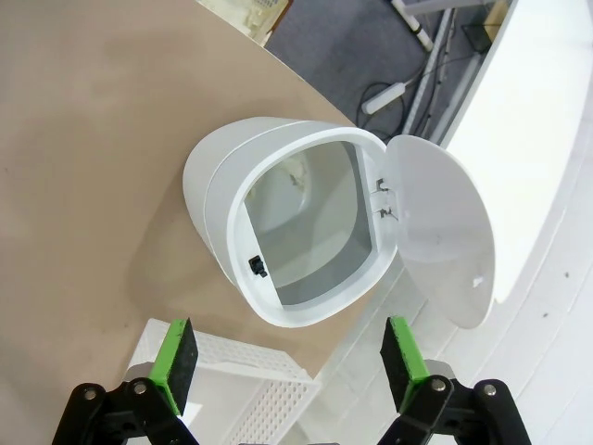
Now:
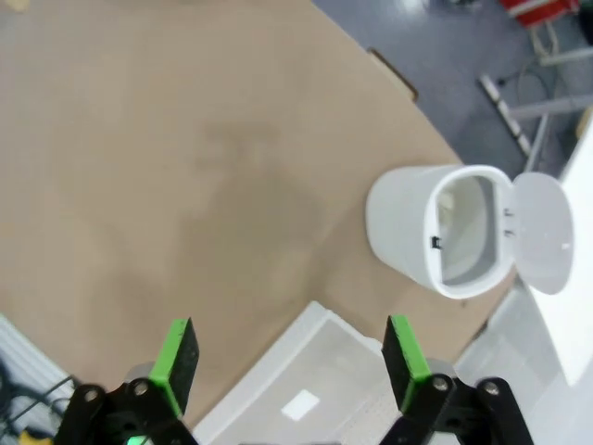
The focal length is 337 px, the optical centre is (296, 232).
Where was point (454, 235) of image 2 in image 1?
[316, 203]
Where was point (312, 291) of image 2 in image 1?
[147, 307]
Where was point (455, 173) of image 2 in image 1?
[270, 159]
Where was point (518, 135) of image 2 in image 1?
[417, 30]
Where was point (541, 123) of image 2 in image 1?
[444, 18]
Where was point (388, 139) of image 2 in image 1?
[199, 90]
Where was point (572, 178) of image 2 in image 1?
[484, 89]
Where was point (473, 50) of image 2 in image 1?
out of view
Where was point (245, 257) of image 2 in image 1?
[55, 292]
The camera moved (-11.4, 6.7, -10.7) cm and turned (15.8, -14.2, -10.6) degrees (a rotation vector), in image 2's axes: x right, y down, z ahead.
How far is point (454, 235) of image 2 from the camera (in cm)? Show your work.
In image 1: (316, 203)
Lens distortion: too large to triangulate
Estimated depth ≈ 41.1 cm
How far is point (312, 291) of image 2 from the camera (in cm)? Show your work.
In image 1: (147, 307)
Lens distortion: too large to triangulate
Estimated depth ≈ 42.0 cm
